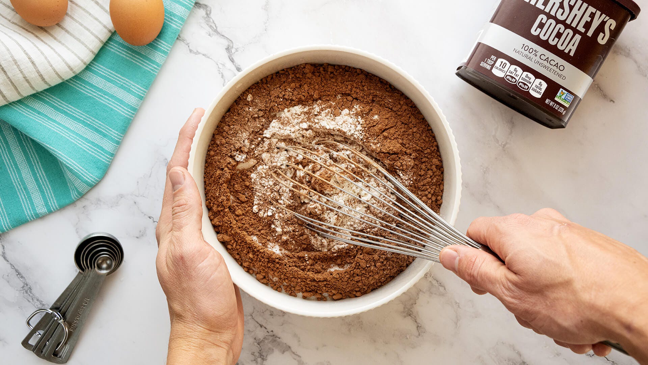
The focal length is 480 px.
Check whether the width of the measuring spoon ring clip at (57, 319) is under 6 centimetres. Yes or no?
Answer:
yes
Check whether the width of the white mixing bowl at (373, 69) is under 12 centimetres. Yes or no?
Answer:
no
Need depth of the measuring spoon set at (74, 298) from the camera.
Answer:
43.9 centimetres
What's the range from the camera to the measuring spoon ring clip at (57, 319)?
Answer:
43.7 centimetres
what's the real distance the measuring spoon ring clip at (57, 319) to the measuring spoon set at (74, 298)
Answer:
2.3 centimetres
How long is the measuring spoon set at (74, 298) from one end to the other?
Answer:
13.0 centimetres
